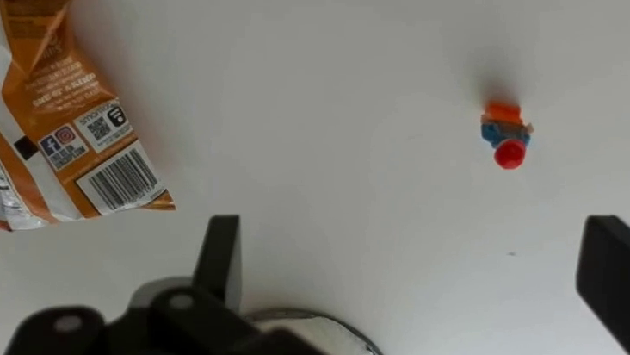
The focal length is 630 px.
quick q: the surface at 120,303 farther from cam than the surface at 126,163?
Yes
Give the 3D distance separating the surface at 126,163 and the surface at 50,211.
1.8in
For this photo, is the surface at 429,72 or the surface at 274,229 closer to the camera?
The surface at 429,72
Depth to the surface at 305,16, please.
12.0in
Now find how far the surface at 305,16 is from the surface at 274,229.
5.3in
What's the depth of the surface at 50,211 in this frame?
12.4in
